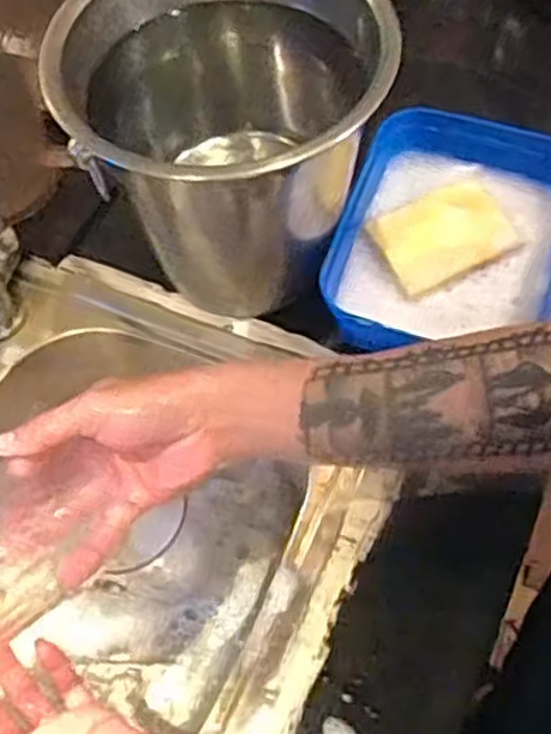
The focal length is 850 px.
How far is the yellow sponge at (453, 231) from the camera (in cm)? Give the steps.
Opposite edges: (384, 261), (502, 203)
Real size ≈ 9.9 cm
Apparent size = √((502 - 384)² + (261 - 203)²) = 131 px
Depth = focal length × real size / apparent size = 850 × 9.9 / 131 = 64.2 cm
